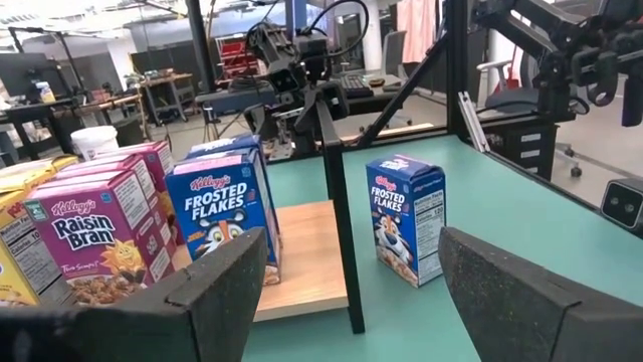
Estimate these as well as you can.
Locate the lone box and estimate the distance from the camera (cm).

<406, 218>, 32 centimetres

Looking at this photo, is the point at <531, 156> farther from the camera than the point at <85, 114>? Write 1 for yes and 0 for no.

0

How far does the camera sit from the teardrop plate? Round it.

I can't see the teardrop plate here.

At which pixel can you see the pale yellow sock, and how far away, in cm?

This image doesn't seem to have a pale yellow sock in it.

The point at <548, 164> from the point at <294, 239>, distance? Round it.

72 centimetres

